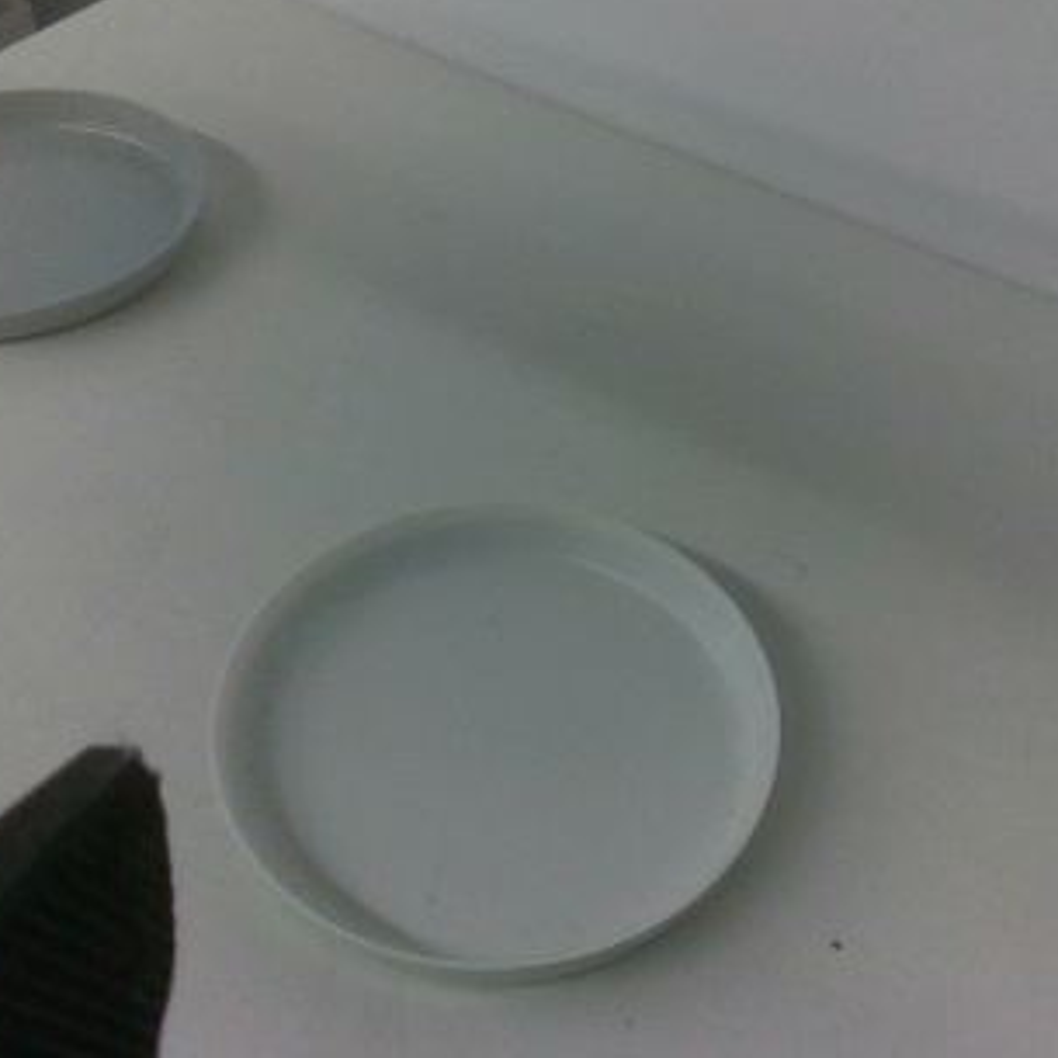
distance camera to the white bowl: 0.526 m.
true width of the white bowl: 0.184 m.
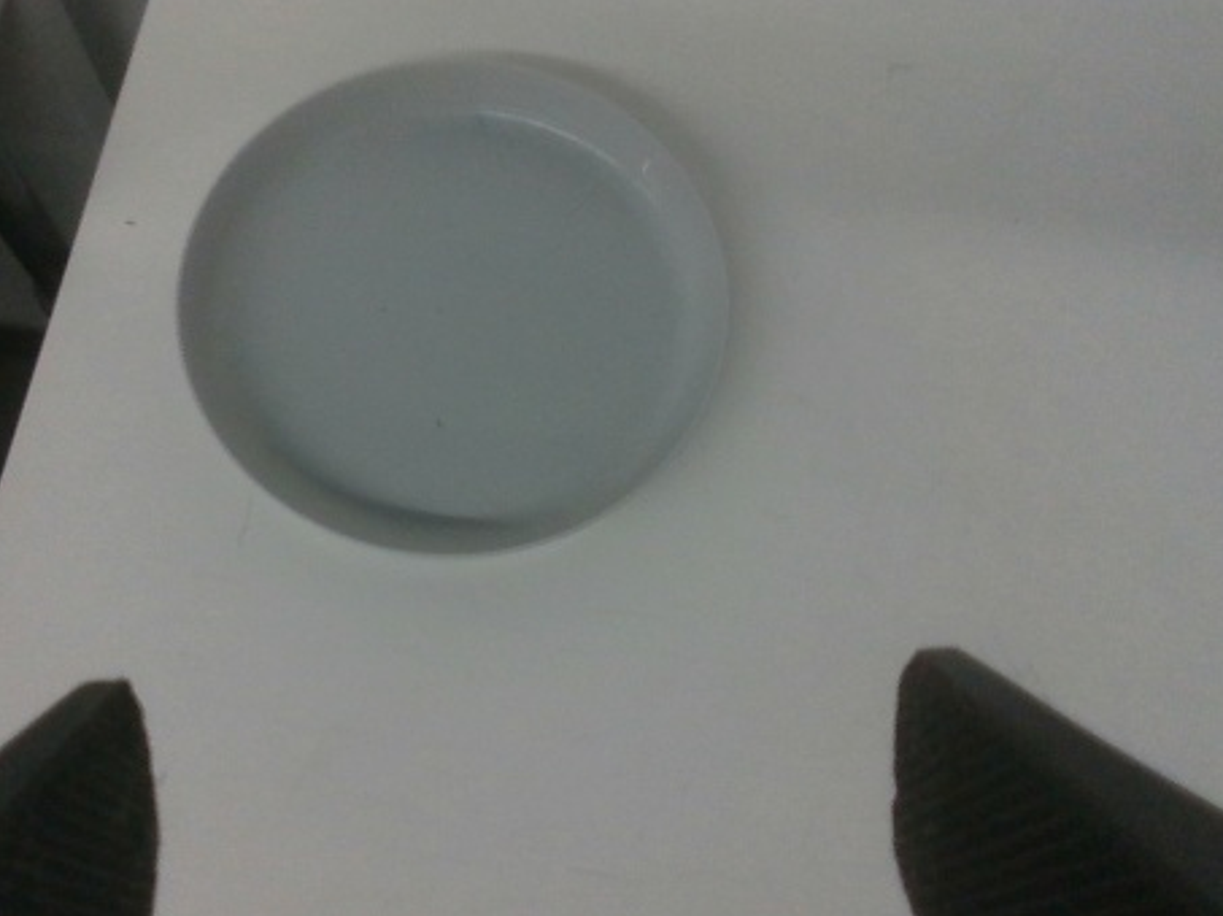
distance camera to the grey-blue bowl: 0.420 m.
true width of the grey-blue bowl: 0.183 m.
